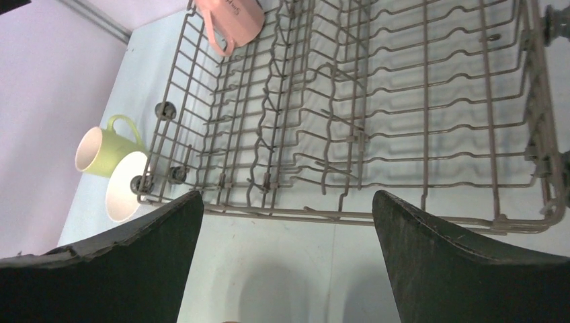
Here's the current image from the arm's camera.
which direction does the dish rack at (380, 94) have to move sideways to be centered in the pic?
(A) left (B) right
(A) left
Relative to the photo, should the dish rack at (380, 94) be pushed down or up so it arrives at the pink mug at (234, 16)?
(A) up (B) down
(A) up
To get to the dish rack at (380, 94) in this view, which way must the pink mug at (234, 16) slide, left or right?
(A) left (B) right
(B) right
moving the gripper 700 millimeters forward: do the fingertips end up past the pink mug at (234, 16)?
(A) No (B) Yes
(B) Yes
